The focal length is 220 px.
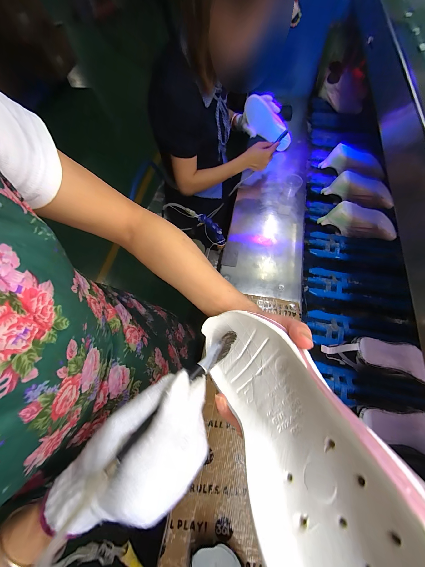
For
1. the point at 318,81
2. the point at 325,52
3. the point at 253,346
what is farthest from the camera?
the point at 318,81

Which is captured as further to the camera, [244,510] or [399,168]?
[399,168]

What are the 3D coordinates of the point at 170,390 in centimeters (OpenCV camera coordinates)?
(-3.7, 9.4, 19.7)

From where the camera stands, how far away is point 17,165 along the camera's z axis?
0.179m

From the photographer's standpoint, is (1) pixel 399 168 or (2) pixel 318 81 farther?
(2) pixel 318 81

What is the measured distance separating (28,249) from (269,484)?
0.232m

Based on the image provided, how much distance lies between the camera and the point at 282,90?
3.115ft

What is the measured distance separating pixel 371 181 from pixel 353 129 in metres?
0.317

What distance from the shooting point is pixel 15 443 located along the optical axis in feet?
0.521

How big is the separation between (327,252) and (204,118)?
57.7 cm

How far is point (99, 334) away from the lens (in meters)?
0.259

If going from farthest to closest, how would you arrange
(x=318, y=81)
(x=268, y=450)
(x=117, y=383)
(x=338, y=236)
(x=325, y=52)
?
(x=318, y=81), (x=325, y=52), (x=338, y=236), (x=117, y=383), (x=268, y=450)

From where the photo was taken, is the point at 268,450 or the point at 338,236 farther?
the point at 338,236

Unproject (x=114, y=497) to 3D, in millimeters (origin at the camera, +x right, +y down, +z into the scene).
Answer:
(-69, 151, 158)

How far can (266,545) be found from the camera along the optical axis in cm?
11.1

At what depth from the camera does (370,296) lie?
0.611 m

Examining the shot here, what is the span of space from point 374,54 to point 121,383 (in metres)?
1.211

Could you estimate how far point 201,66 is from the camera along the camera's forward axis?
21.95 inches

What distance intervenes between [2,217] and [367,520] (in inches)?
10.91

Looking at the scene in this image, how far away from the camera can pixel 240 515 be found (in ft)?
1.372

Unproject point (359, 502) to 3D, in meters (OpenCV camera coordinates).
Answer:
(0.073, 0.109, 0.111)

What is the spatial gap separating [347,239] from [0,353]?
2.603ft

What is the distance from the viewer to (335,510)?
0.381ft
